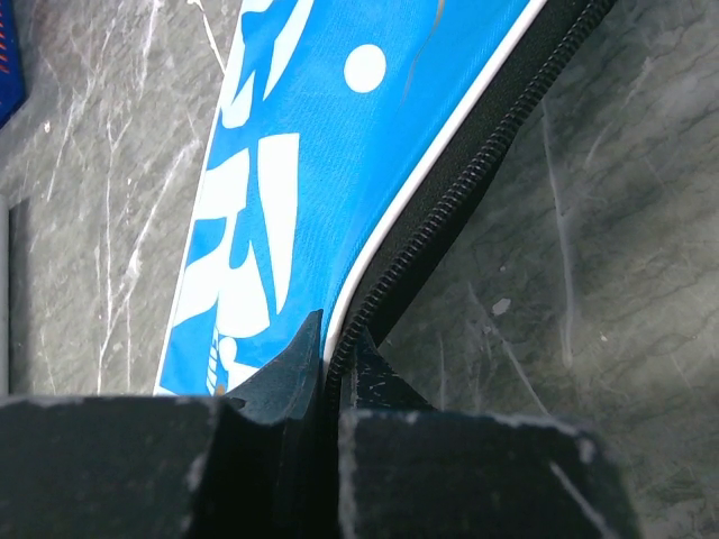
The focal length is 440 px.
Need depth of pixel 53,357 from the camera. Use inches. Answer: 12.5 inches
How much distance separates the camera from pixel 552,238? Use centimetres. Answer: 17.2 centimetres
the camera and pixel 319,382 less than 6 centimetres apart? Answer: No
